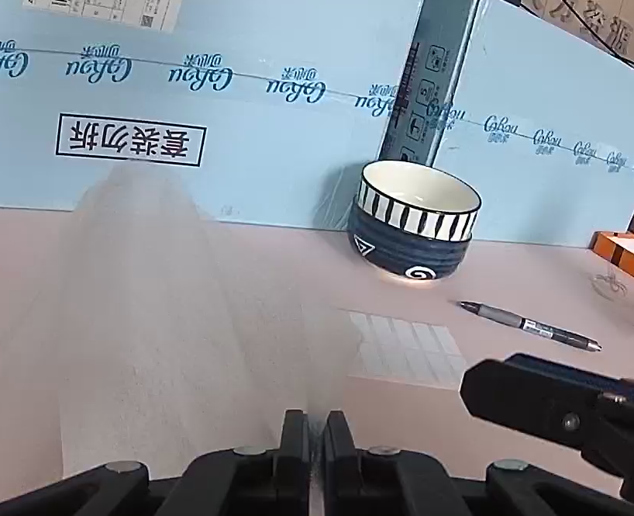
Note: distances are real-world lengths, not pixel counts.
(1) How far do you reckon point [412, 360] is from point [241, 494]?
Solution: 30.9 cm
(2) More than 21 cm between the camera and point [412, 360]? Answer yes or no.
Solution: yes
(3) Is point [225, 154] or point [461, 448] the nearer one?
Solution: point [461, 448]
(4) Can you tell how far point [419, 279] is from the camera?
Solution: 52.0 cm
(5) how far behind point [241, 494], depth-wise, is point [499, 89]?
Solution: 50.7 cm
